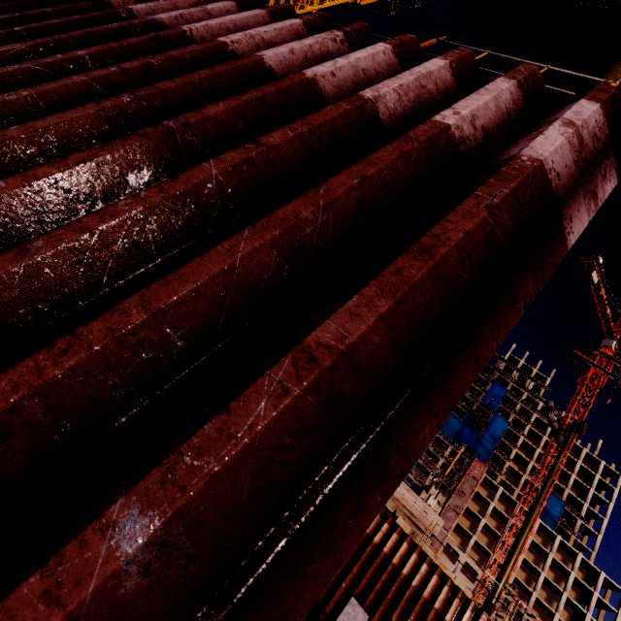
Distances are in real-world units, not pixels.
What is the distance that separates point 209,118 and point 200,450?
1741 millimetres

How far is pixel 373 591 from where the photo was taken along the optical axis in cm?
1253

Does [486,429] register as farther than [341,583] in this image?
Yes

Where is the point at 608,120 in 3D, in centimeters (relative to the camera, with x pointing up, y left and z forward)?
(114, -179, 187)

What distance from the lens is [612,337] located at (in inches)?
3000

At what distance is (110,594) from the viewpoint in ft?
1.94

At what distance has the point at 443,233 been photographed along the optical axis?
3.79 ft

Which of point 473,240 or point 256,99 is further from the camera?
point 256,99

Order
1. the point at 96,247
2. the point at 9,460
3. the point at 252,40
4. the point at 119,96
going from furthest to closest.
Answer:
the point at 252,40 → the point at 119,96 → the point at 96,247 → the point at 9,460

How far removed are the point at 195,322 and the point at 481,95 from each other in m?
2.13

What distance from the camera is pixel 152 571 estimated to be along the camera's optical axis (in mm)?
626

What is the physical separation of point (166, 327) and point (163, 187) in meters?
0.70

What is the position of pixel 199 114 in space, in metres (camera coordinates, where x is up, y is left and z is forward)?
(1.09, 0.62, 1.72)

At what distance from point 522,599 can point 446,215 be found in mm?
90412

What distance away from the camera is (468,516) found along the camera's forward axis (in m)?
67.4

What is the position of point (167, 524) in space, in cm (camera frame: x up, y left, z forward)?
(-44, 30, 64)

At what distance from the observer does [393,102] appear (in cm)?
194

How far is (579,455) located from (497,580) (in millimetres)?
86492

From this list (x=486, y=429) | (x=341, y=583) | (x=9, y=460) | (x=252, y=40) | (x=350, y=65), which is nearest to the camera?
(x=9, y=460)

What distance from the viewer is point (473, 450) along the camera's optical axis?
73.4 meters

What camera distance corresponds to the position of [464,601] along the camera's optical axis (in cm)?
1249

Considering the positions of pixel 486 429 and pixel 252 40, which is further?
pixel 486 429

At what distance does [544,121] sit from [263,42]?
228 centimetres
